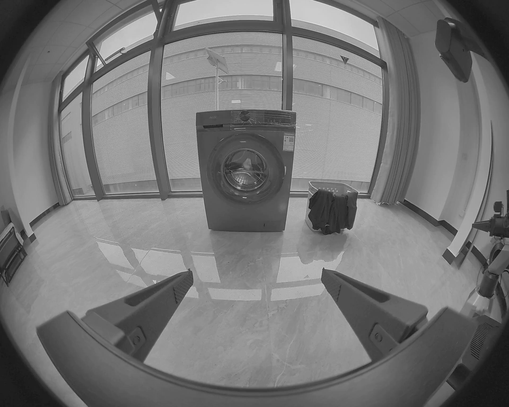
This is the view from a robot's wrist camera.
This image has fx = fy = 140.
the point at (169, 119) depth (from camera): 4 ft.
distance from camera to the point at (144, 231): 3 ft.
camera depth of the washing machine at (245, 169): 3 ft.
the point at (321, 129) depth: 5 ft.
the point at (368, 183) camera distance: 6 ft.
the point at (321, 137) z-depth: 5 ft.
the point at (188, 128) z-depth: 5 ft.
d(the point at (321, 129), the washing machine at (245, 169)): 4 ft.
